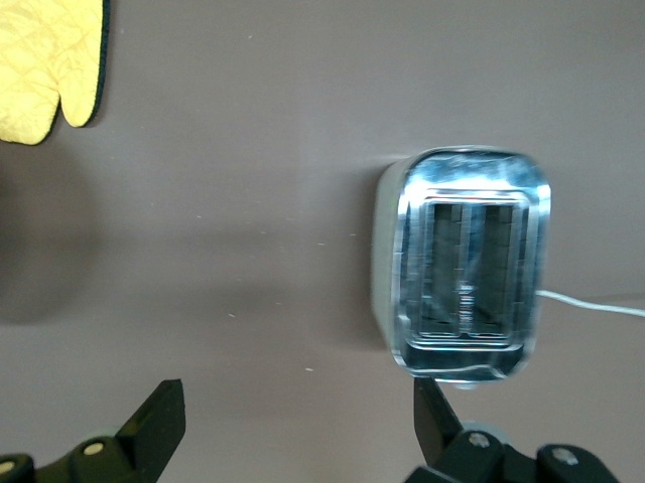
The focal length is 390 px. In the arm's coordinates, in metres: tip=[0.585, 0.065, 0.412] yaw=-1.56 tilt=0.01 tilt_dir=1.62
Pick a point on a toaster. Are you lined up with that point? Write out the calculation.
Toaster: pixel (464, 273)
Going straight down, the gripper lands at: (318, 250)
Error right in the image ≈ 0.153 m
Error up in the image ≈ -0.001 m
Image right, in the arm's axes = (cos(yaw), sin(yaw)) = (cos(-1.56), sin(-1.56)) = (0.011, -1.000)
Image up, in the arm's axes = (-sin(yaw), cos(yaw)) = (1.000, 0.011)
Move = error right · image right + error up · image up = 0.153 · (0.011, -1.000) + (-0.001) · (1.000, 0.011) = (0.001, -0.153) m
Goal = tip + move = (0.585, 0.065) + (0.001, -0.153) = (0.586, -0.088) m
Length of the move = √(0.001² + (-0.153)²) = 0.153 m
Lined up (within 0.02 m)? 0.153 ≥ 0.02, so no
